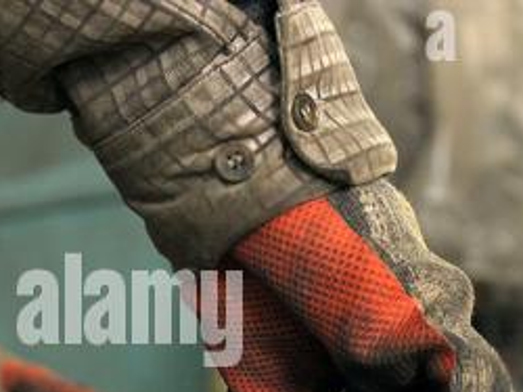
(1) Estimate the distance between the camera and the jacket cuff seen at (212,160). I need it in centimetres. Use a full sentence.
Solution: From the lens, the jacket cuff seen at (212,160) is about 112.0 cm away.
